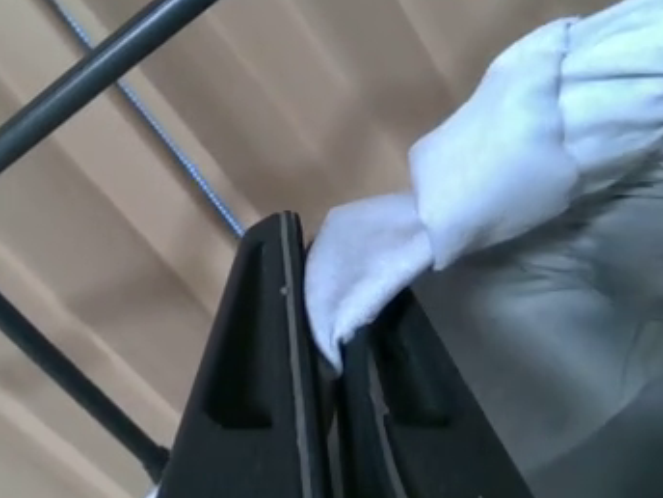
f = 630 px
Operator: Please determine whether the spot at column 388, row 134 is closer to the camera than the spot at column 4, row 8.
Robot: No
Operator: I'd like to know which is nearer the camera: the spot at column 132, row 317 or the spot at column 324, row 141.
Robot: spot at column 324, row 141
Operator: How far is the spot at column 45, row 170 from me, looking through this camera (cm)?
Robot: 59.0
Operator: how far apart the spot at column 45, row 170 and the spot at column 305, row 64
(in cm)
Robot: 27.1
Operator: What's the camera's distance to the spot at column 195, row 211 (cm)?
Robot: 62.7
